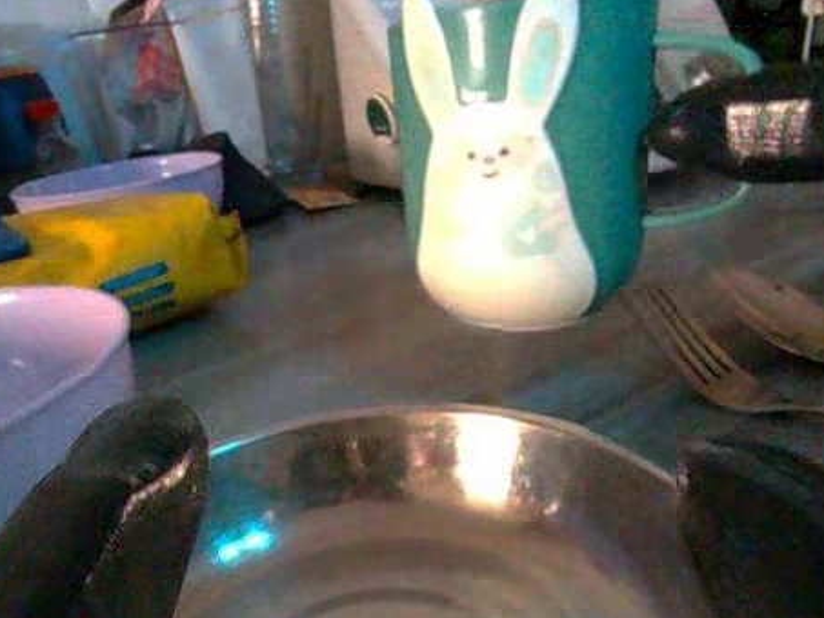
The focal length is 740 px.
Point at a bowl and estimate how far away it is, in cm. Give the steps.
Location: (206, 177)
Edge pixels: (24, 185), (222, 177)
Size in the image = √((222 − 24)² + (185 − 177)²) = 198 px
Real size ≈ 14.1 cm
Distance = focal length × real size ÷ size in the image = 740 × 14.1 ÷ 198 = 52.7 cm
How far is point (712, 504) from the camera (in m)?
0.092
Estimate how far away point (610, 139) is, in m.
0.205
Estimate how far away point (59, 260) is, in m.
0.333
